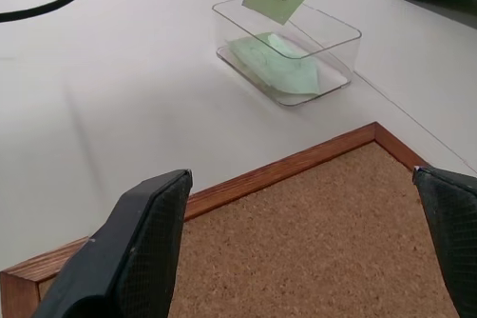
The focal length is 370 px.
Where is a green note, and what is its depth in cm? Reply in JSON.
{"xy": [291, 74], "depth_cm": 39.4}
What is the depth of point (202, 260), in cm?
22.3
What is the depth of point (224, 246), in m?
0.230
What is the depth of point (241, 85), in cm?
38.8
